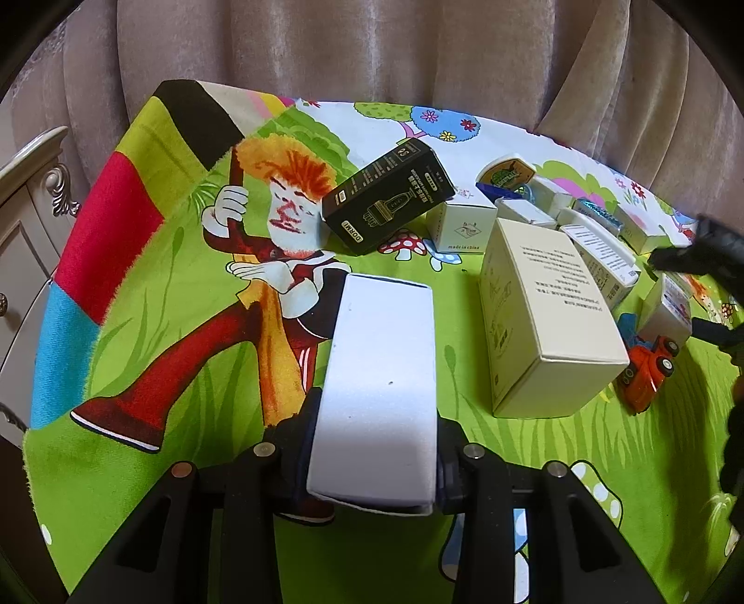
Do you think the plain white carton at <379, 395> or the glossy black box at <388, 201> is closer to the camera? The plain white carton sits closer.
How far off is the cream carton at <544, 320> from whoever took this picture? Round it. Maybe 9 cm.
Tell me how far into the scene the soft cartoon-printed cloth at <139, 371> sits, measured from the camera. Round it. Roughly 8 cm from the viewpoint.
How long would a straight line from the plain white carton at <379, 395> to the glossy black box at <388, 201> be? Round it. I'd say 13 cm.
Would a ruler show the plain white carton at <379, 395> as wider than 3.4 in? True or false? false
